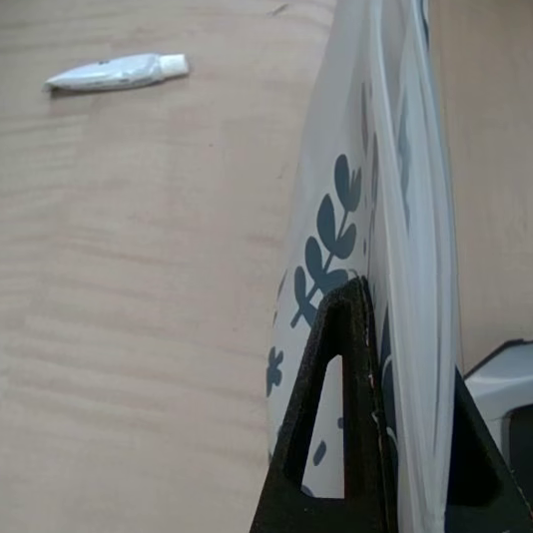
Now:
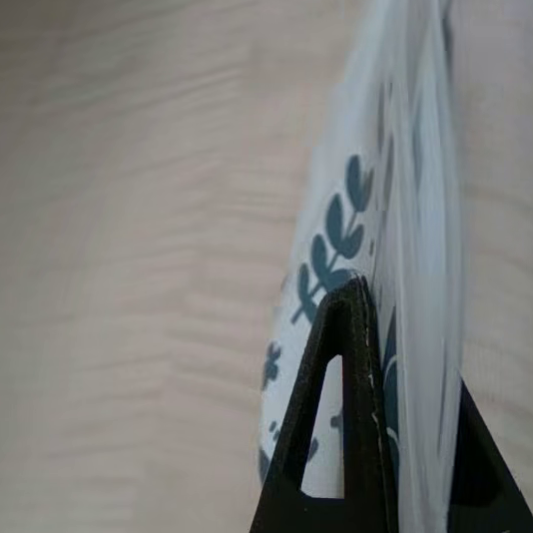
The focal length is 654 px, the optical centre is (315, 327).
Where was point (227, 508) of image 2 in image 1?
[64, 506]
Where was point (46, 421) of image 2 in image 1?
out of view
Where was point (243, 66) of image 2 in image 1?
[86, 114]
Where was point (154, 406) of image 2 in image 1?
out of view
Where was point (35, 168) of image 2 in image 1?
out of view
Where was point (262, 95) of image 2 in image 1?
[104, 143]
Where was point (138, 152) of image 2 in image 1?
out of view
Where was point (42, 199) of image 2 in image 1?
out of view
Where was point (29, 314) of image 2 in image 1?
out of view
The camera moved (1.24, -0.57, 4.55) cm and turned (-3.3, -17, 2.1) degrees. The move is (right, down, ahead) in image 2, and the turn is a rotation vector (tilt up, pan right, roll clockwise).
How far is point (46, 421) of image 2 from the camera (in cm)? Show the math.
In image 1: out of view, so can't triangulate
Estimated depth ~ 25.1 cm
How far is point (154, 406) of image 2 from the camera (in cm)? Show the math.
In image 1: out of view, so can't triangulate
Estimated depth ~ 23.5 cm
